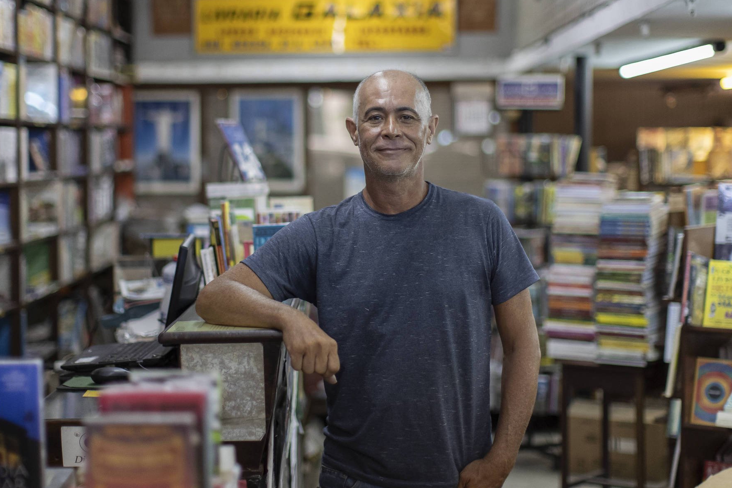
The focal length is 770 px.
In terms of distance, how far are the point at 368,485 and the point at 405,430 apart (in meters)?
0.17

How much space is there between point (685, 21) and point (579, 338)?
2084 millimetres

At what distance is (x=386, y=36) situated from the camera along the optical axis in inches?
303

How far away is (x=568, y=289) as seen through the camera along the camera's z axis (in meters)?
4.28

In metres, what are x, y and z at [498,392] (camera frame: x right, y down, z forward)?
(0.88, 0.99, 5.22)

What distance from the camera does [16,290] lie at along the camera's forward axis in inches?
188

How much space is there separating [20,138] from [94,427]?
14.2 ft

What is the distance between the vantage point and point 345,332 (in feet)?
6.11

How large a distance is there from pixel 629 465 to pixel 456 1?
195 inches

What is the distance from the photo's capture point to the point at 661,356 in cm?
393

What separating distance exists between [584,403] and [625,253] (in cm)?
128

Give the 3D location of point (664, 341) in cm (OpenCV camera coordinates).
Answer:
(148, 49, 395)

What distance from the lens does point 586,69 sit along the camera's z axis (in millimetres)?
6479

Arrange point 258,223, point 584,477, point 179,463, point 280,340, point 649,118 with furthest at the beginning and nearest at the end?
point 649,118 → point 584,477 → point 258,223 → point 280,340 → point 179,463

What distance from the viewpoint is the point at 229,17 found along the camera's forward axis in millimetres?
7611

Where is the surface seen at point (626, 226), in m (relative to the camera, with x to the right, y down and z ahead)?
(1.27, -0.09, 3.85)

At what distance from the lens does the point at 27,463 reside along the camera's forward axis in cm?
123

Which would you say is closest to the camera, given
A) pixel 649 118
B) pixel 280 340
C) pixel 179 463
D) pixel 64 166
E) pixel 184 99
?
pixel 179 463

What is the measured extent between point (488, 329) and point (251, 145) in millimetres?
6222

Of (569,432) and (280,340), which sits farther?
(569,432)

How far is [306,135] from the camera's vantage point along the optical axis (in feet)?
25.6

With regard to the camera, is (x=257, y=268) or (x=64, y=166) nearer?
(x=257, y=268)

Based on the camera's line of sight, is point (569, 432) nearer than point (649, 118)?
Yes
